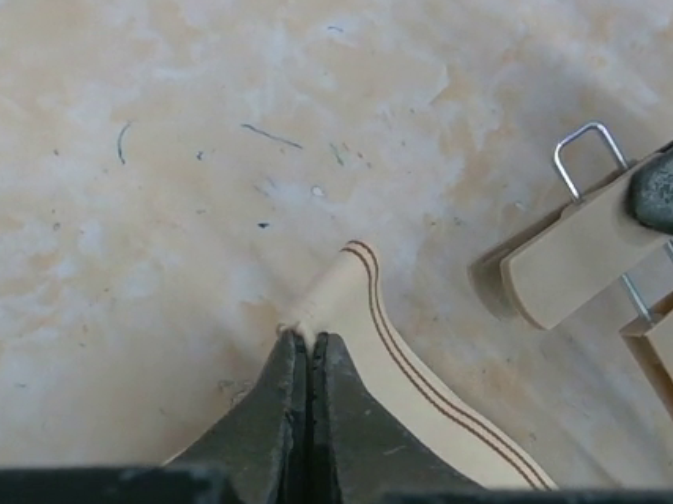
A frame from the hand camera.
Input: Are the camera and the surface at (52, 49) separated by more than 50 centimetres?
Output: nope
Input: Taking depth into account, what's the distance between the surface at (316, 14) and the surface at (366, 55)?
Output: 3 centimetres
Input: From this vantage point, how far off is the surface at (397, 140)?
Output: 28 centimetres
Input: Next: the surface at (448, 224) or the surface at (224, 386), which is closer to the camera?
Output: the surface at (224, 386)
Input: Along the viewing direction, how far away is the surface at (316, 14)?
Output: 30 centimetres
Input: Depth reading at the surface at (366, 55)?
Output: 29 centimetres
